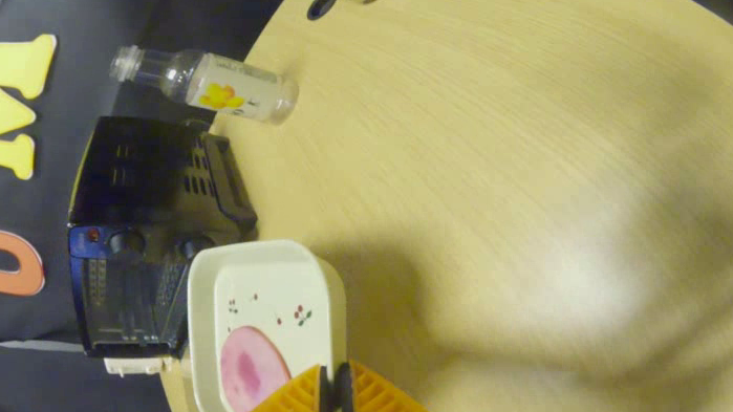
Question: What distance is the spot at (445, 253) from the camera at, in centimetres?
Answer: about 19 centimetres

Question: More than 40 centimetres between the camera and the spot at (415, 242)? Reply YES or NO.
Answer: NO

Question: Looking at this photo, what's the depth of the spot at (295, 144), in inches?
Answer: about 13 inches

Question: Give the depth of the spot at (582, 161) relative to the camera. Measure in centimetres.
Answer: about 14 centimetres

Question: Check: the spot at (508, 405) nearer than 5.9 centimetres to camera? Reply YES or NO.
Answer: NO

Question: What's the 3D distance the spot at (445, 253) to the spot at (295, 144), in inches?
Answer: about 8 inches

